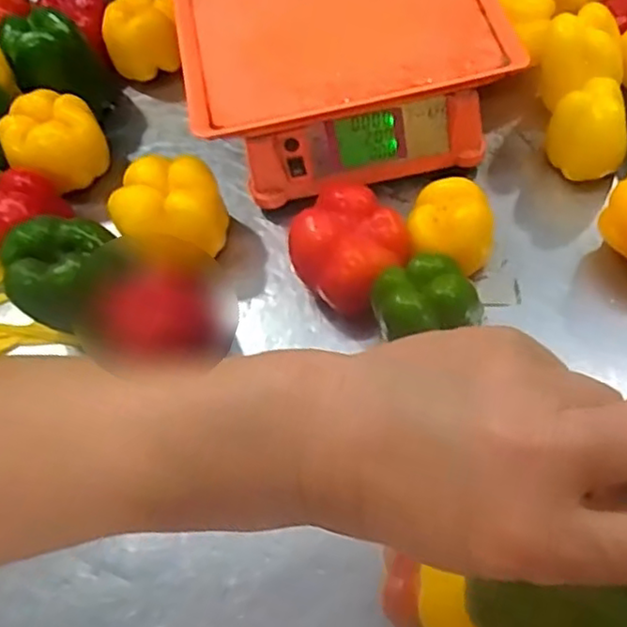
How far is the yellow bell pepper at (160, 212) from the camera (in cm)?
60.6
